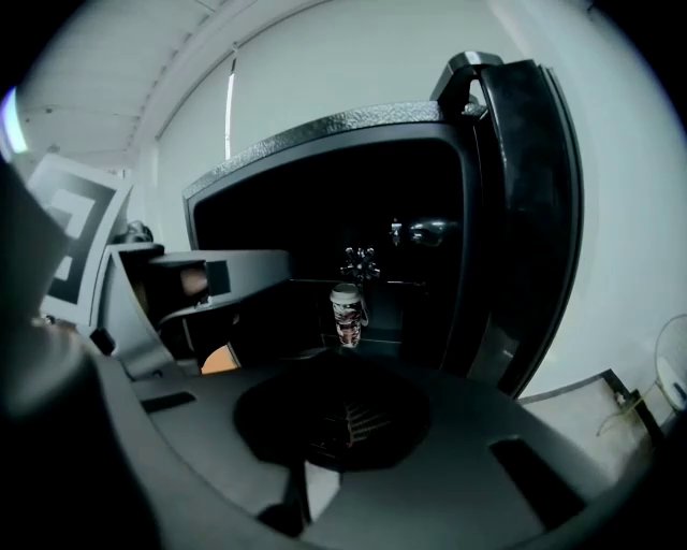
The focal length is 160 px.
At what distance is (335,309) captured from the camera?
0.434m

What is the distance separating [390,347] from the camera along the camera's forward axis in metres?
0.488

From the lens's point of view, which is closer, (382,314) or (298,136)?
(298,136)

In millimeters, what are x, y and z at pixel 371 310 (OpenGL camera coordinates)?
(87, -120, -484)

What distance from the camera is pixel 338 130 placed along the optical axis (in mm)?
102

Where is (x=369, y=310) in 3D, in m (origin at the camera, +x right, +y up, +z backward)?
(0.081, -0.121, -0.486)

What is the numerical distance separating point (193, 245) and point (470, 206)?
1.107 ft

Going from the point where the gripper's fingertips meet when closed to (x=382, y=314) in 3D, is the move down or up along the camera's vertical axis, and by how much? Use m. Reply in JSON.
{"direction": "down", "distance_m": 0.076}

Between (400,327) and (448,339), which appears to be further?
(400,327)

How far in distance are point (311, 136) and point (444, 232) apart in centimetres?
14.2

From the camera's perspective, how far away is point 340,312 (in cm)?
42.5

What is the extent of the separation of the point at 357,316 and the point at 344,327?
0.050 meters

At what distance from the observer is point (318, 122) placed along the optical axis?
104 mm

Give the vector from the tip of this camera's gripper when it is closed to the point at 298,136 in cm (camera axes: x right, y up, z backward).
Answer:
(-3.1, 16.8, -0.5)

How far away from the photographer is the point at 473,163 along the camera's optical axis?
8.2 cm

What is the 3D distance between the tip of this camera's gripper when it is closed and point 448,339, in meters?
0.105

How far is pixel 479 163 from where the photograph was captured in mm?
80

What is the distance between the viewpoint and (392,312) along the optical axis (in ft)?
1.525

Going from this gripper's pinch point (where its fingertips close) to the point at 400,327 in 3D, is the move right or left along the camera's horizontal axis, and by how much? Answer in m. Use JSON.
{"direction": "right", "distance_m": 0.184}

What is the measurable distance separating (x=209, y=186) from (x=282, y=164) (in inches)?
4.74

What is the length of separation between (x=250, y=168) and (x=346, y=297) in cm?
34.3

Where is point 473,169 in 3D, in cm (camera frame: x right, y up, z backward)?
(9.1, 7.1, -8.3)

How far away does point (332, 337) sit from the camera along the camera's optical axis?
546 mm

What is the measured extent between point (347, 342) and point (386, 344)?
13.6 cm
